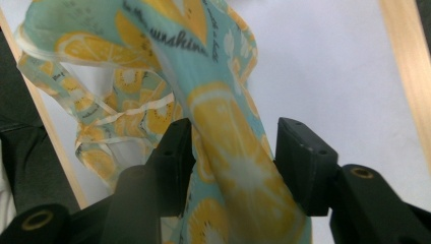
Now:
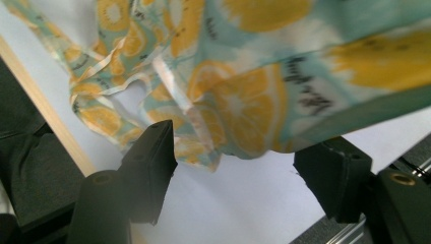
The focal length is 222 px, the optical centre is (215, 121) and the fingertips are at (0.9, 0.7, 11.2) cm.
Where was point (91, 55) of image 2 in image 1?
[102, 106]
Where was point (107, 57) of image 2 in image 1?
[114, 115]
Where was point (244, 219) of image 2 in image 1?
out of view
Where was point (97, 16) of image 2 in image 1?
[113, 75]
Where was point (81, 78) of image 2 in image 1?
[88, 126]
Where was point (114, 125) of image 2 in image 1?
[109, 170]
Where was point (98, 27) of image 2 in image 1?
[113, 83]
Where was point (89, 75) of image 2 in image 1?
[96, 125]
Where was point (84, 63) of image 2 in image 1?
[94, 112]
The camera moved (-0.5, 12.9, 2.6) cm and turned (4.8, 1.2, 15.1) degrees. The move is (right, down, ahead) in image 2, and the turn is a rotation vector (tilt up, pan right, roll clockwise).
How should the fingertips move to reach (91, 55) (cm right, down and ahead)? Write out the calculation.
In image 1: (102, 106)
Lens distortion: small
Corrected for the turn = (102, 106) rotated by (-4.8, -1.2, -15.1) degrees = (98, 155)
Disparity in y = 155 - 55 = 100 px
Pixels from centre = 155 - 121 = 34 px
Depth = (focal length * move down - pixels from centre * move ahead) / disparity = (222 * 12.9 - 34 * 2.6) / 100 = (2863.8 - 88.4) / 100 = 2775.4 / 100 = 27.8 cm
Right of the camera: about -15.6 cm
Down from the camera: about -8.4 cm
From the fingertips = (right, down, depth) - fingertips = (-15.6, -8.4, 27.8) - (0.9, 0.7, 11.2) = (-16.5, -9.1, 16.6) cm
If I closed now, would that point be between the fingertips? no
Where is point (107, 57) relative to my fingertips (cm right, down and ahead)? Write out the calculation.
In image 1: (114, 115)
Lens distortion: small
Corrected for the turn = (114, 115) rotated by (-4.8, -1.2, -15.1) degrees = (112, 161)
Disparity in y = 161 - 57 = 104 px
Pixels from centre = 161 - 121 = 40 px
Depth = (focal length * move down - pixels from centre * move ahead) / disparity = (222 * 12.9 - 40 * 2.6) / 104 = (2863.8 - 104) / 104 = 2759.8 / 104 = 26.5 cm
Right of the camera: about -13.0 cm
Down from the camera: about -7.8 cm
From the fingertips = (right, down, depth) - fingertips = (-13.0, -7.8, 26.5) - (0.9, 0.7, 11.2) = (-13.9, -8.5, 15.3) cm
If I closed now, would that point be between the fingertips? no
